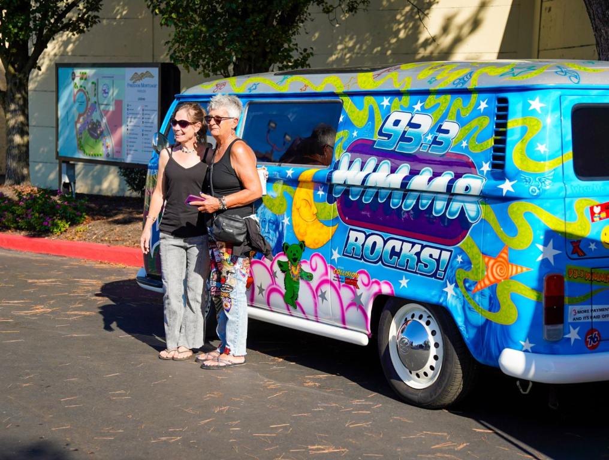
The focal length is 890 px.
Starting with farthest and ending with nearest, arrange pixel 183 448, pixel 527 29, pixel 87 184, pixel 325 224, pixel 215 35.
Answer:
pixel 87 184, pixel 527 29, pixel 215 35, pixel 325 224, pixel 183 448

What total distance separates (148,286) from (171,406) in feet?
7.82

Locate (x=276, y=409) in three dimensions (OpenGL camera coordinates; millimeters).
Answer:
(-176, -1109, -5527)

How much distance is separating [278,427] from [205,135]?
2747mm

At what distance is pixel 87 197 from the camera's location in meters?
16.2

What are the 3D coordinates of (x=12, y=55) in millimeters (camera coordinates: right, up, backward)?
(-5319, 3180, -16281)

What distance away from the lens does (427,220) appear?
536cm

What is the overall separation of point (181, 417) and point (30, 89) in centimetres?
1536

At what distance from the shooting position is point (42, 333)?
24.3 feet

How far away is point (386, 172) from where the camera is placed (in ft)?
18.5

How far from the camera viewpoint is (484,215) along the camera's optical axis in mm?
5023

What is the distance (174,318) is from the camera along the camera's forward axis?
6.64m

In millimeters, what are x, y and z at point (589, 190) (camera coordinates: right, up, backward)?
(1571, 216, -4930)

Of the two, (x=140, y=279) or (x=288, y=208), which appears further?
(x=140, y=279)

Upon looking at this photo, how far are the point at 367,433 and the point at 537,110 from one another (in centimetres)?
204

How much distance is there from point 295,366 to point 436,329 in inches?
60.0

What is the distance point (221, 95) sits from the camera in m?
6.27

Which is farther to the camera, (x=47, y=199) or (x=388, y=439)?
(x=47, y=199)

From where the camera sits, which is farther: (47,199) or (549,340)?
(47,199)

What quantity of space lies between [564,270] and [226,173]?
8.01 ft

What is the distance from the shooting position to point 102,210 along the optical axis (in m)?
14.4

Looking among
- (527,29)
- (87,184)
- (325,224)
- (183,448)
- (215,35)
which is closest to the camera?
(183,448)

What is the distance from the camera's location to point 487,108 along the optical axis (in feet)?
16.8
